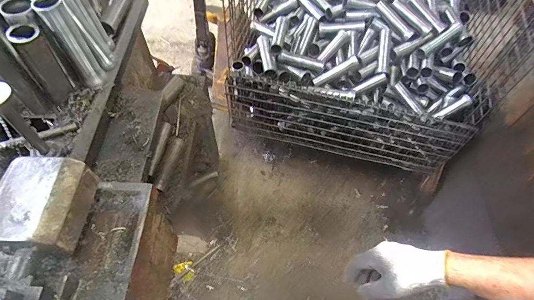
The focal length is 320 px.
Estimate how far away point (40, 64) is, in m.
0.615
